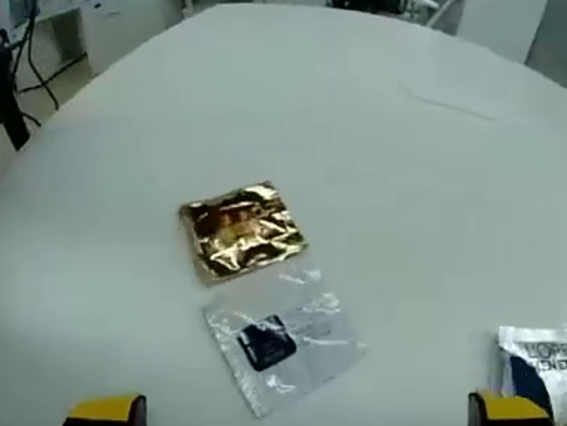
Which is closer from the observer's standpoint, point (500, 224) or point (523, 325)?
point (523, 325)

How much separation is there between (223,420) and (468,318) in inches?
5.55

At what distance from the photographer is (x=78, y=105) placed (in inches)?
12.82

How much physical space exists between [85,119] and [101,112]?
21mm

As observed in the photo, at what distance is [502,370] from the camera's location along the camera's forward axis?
0.409ft

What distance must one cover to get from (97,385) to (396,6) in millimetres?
3332

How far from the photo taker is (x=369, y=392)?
124 mm

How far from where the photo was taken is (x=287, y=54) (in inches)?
16.40

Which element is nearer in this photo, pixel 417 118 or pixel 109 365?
pixel 109 365

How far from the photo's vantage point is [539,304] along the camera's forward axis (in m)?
0.15

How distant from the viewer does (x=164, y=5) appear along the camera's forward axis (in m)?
1.75

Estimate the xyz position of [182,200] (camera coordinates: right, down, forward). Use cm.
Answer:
(-6.8, -1.0, 20.6)

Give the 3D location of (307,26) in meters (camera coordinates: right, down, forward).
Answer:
(0.040, -0.383, 0.560)

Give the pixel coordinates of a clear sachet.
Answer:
[277,344]

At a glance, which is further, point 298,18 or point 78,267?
point 298,18

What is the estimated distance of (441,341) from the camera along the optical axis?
14.0cm

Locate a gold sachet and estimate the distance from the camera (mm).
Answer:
[243, 228], 189 mm

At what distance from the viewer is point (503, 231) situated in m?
0.20

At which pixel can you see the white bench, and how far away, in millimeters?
(420, 152), 257 millimeters

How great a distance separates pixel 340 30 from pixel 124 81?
16.40 inches
